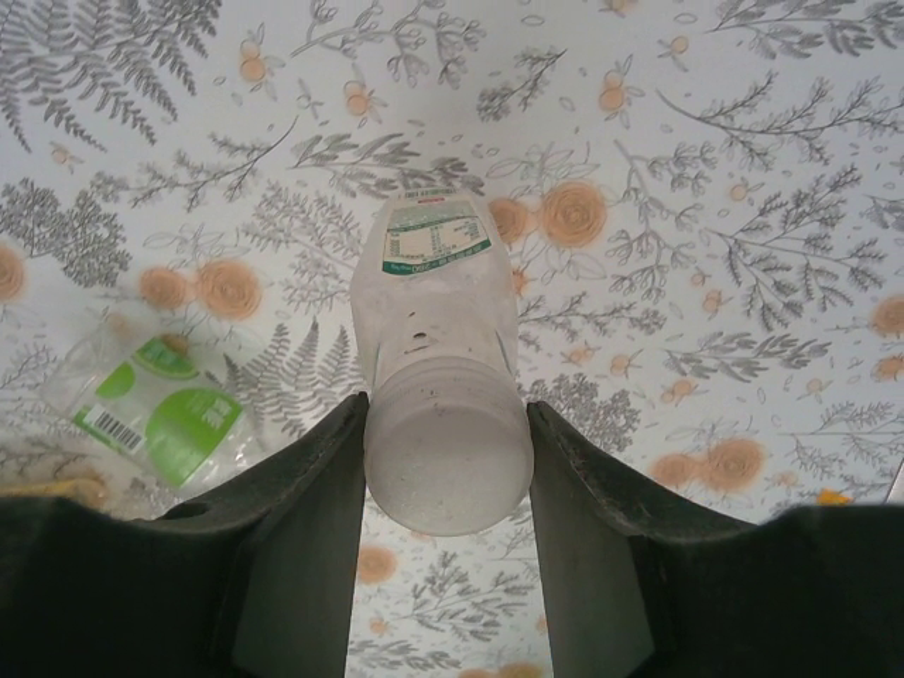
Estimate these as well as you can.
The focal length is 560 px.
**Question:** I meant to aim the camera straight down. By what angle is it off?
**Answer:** 24 deg

